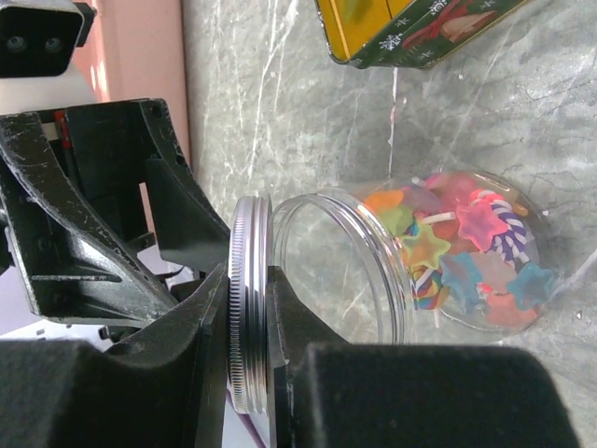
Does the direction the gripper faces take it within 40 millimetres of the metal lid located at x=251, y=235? yes
